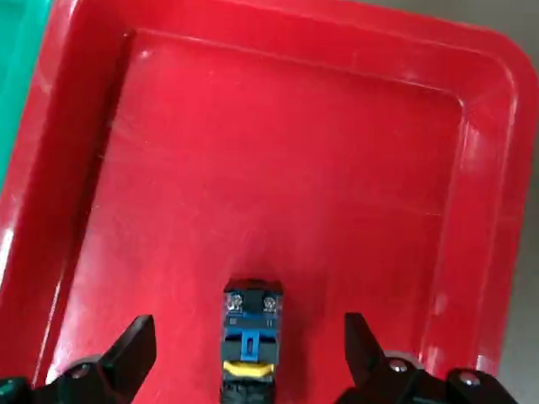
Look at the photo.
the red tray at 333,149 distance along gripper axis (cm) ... 5
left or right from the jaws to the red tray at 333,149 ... right
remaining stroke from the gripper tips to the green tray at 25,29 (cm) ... 3
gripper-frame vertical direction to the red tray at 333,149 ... up
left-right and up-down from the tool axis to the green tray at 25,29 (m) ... left by 0.12, then up by 0.14
